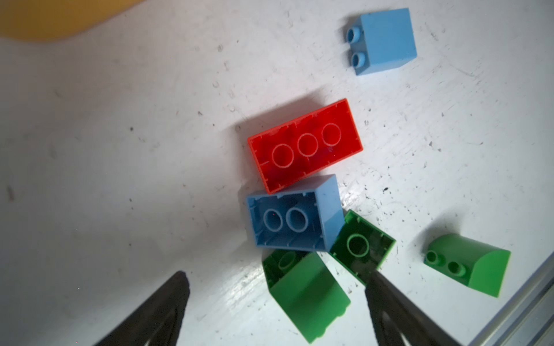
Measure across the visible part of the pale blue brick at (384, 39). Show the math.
Real size ≈ 4.2 cm
Edge pixels: (350, 47), (413, 34)
Size in pixels = √((413 − 350)² + (47 − 34)²) = 64 px
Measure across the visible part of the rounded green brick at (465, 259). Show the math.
Real size ≈ 3.2 cm
Edge pixels: (459, 282), (472, 240)
Size in pixels = √((472 − 459)² + (282 − 240)²) = 44 px
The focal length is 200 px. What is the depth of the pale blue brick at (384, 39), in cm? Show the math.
Depth = focal length × real size ÷ size in pixels = 200 × 4.2 ÷ 64 = 13.1 cm
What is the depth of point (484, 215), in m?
0.169
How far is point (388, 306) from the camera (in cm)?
7.7
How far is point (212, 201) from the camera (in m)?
0.125
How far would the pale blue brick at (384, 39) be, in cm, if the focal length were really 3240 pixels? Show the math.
Depth = focal length × real size ÷ size in pixels = 3240 × 4.2 ÷ 64 = 212.6 cm
